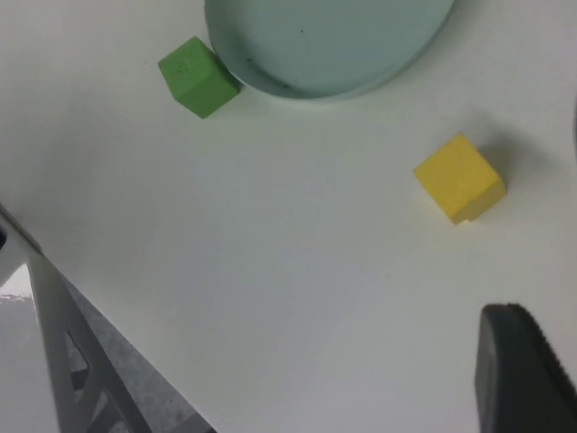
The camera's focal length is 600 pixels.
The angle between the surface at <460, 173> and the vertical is 88°.
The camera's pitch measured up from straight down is 28°.
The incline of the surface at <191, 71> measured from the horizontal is 1°.
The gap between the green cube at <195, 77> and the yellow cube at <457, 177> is 15 cm.
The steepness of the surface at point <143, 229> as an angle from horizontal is 0°.
